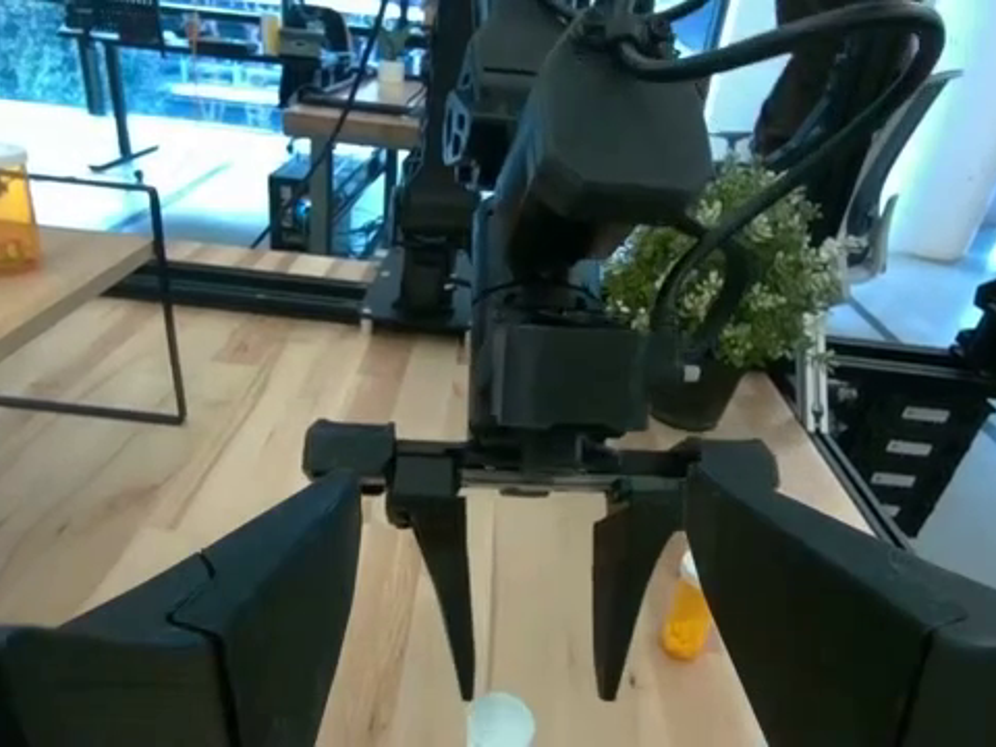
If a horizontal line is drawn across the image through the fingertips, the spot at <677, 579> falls below it.
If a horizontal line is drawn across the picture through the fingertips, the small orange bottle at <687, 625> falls below it.
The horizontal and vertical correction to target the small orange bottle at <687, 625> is 11.3 centimetres to the right and 19.6 centimetres down.
